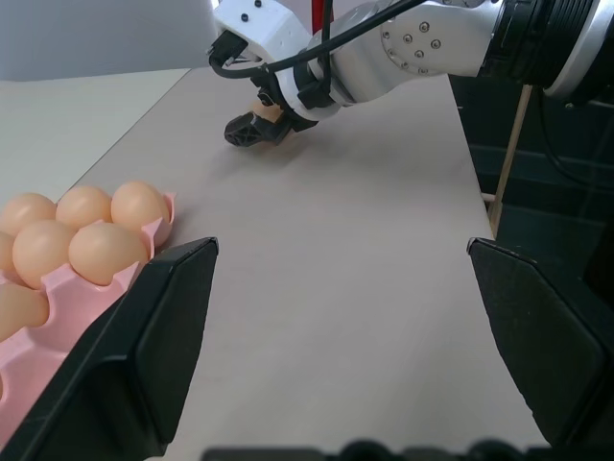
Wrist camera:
Where in the image can you see the carton?
column 60, row 290
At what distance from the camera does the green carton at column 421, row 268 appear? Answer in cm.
I can't spot any green carton.
Farther one, point column 155, row 268 or point column 419, row 286?
Point column 419, row 286
